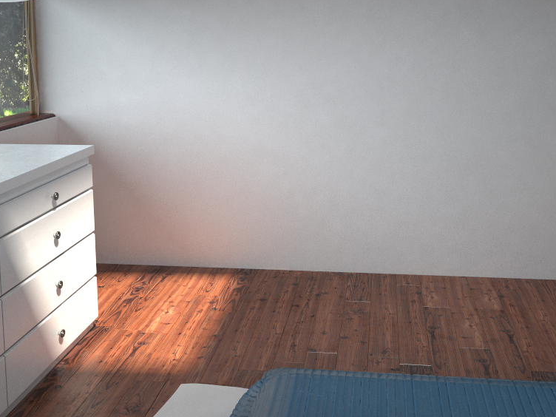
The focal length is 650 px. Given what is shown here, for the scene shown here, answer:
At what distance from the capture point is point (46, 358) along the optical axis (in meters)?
2.80

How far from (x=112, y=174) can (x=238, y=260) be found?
3.01 ft

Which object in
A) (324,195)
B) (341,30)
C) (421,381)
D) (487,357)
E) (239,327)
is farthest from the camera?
(324,195)

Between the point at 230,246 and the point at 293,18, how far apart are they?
4.58 ft

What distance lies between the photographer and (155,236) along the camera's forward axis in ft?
13.2

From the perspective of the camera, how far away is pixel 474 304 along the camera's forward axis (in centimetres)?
340

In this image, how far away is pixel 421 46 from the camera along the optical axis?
345 cm

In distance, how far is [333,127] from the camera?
365cm

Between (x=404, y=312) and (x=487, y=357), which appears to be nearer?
(x=487, y=357)

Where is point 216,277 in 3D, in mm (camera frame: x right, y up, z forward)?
(-351, -385, 3848)

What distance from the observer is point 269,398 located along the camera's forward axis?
83.2 inches

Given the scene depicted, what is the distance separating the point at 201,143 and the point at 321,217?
0.82 metres

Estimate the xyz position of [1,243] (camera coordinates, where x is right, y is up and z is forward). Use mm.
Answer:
(-981, -117, 2403)

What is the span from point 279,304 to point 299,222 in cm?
56

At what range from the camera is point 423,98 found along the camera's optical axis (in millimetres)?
3526

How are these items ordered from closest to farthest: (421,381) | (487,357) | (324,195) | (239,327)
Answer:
(421,381)
(487,357)
(239,327)
(324,195)

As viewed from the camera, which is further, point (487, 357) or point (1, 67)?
point (1, 67)

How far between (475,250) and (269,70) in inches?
61.1

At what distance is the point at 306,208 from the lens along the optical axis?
3808 mm

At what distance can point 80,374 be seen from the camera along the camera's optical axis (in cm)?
287

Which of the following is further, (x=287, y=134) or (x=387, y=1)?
(x=287, y=134)

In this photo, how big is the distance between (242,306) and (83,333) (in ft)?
2.54

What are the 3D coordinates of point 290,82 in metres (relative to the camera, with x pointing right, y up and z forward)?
(0.07, 0.71, 3.62)
